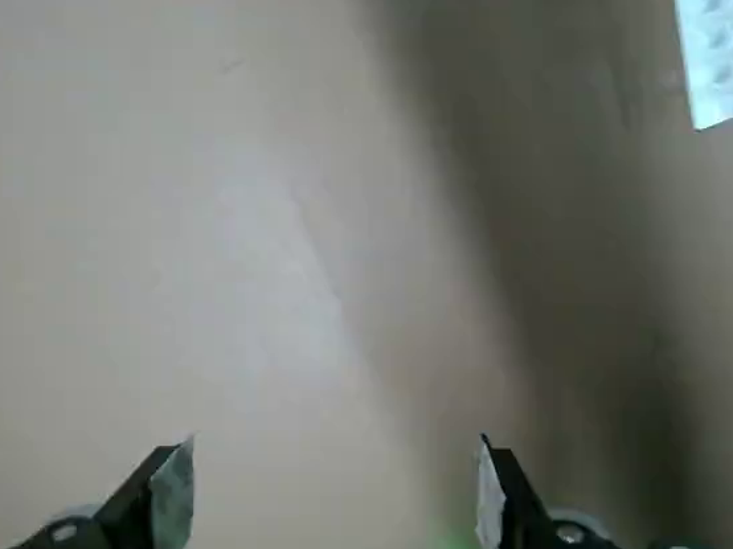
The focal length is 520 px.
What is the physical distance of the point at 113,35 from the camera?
41.6 cm

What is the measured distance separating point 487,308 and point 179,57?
352 millimetres

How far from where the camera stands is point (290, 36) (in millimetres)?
419

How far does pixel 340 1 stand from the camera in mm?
411

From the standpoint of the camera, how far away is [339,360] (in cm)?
51.5

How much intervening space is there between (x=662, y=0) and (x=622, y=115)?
0.089m

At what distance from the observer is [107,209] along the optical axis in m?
0.462

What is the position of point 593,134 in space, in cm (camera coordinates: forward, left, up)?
(44.7, -19.7, 12.2)

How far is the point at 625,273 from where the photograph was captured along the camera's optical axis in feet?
1.604

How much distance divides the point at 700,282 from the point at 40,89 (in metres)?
0.620

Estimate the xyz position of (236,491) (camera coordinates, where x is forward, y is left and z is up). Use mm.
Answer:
(568, 147, -244)

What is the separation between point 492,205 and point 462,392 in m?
0.195

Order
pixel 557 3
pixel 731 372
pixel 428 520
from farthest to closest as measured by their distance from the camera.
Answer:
1. pixel 428 520
2. pixel 731 372
3. pixel 557 3

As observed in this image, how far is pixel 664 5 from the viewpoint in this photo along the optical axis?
0.415 metres

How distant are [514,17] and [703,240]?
10.64 inches

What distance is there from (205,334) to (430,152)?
276mm

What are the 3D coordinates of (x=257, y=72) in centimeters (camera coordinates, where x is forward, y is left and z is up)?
(42.7, 9.0, 16.7)

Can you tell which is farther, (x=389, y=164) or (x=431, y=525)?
(x=431, y=525)

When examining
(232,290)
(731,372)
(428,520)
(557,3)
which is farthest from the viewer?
(428,520)

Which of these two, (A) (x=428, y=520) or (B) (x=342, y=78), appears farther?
(A) (x=428, y=520)

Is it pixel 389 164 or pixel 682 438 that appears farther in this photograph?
pixel 682 438

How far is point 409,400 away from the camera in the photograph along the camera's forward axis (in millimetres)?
532

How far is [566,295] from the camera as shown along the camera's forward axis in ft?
1.626
